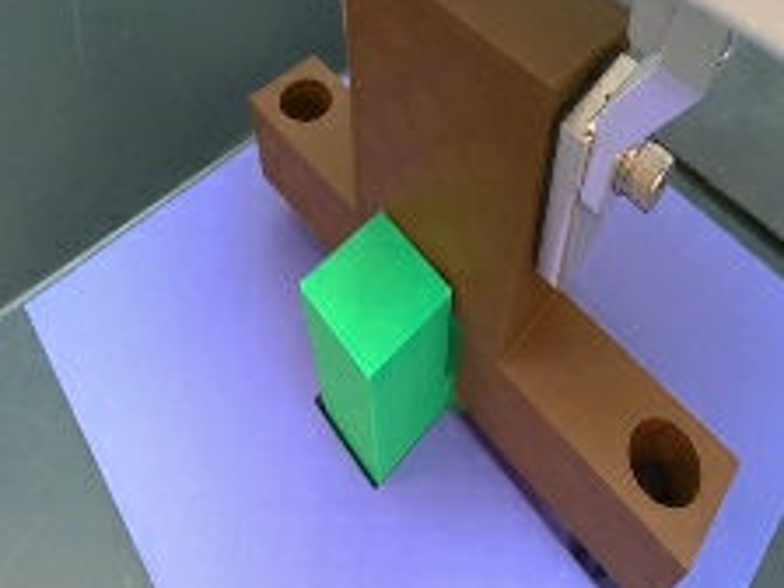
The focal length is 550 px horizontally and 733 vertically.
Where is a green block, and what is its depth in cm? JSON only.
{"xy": [379, 313], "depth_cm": 14.6}
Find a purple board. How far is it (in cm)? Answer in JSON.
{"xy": [292, 586], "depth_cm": 16.2}
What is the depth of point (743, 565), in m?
0.171
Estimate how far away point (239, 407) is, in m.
0.188
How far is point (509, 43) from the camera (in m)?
0.103
